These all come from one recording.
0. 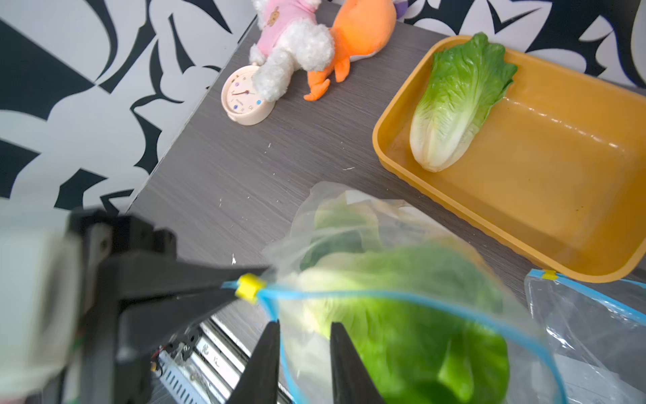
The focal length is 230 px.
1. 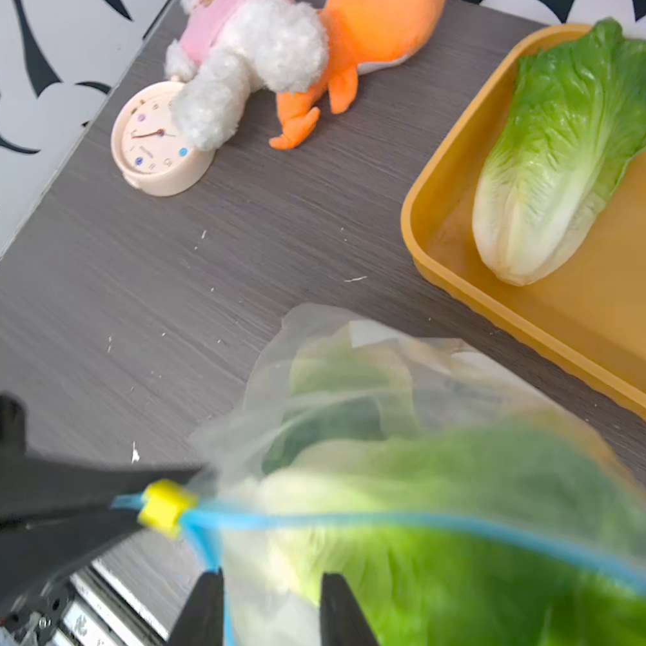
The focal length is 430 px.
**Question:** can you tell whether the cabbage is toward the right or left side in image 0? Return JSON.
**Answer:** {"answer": "right"}

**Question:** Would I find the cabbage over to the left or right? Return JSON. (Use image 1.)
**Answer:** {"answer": "right"}

